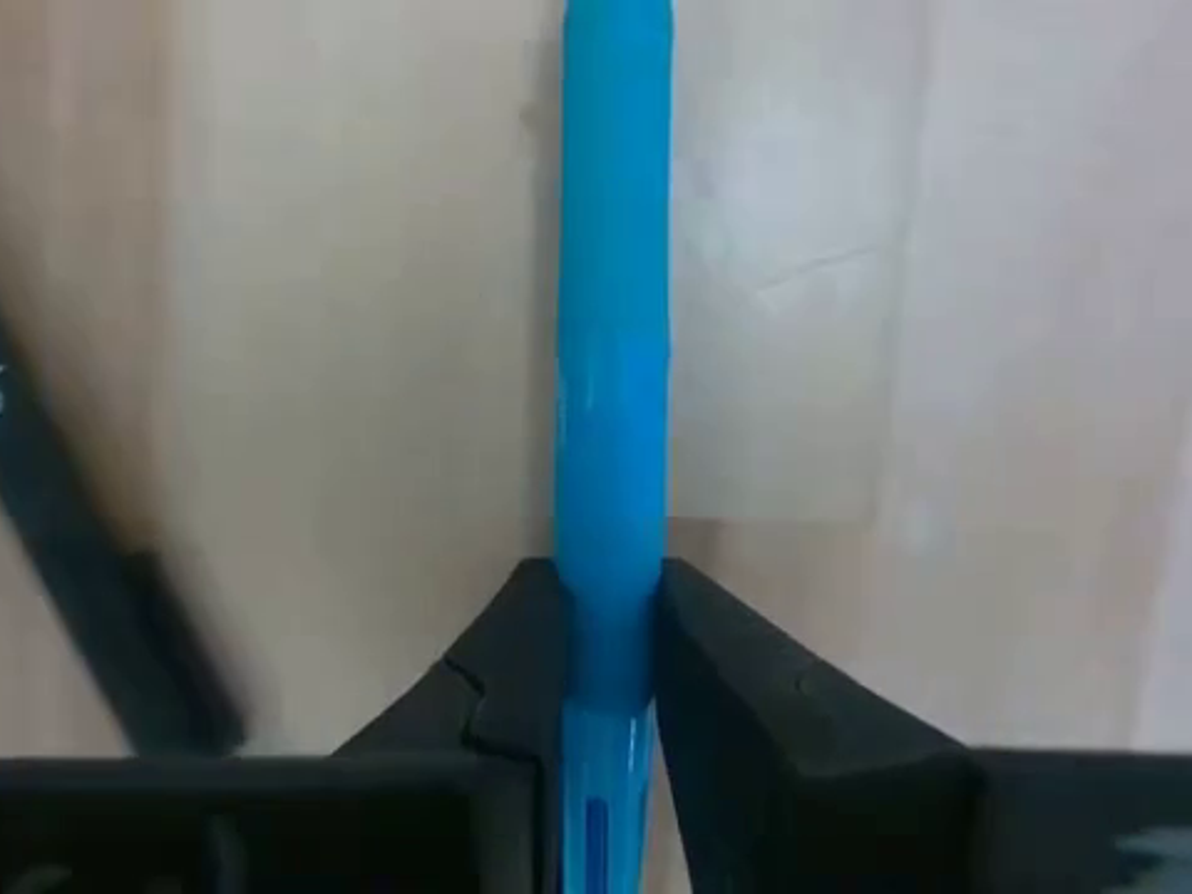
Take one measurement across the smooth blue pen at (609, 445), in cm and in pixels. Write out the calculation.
Real span ≈ 1.2 cm
Endpoints: (554, 445), (666, 447)
Span in the image = sqrt((666 - 554)^2 + (447 - 445)^2) = 112 px
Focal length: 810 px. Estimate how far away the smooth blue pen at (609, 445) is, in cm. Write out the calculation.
Distance = focal length * real span / span in the image = 810 * 1.2 / 112 = 8.7 cm
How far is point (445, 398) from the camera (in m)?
0.10
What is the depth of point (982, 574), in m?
0.11
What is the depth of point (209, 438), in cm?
9.8
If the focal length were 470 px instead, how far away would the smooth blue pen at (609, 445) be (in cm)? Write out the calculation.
Distance = focal length * real span / span in the image = 470 * 1.2 / 112 = 5.0 cm
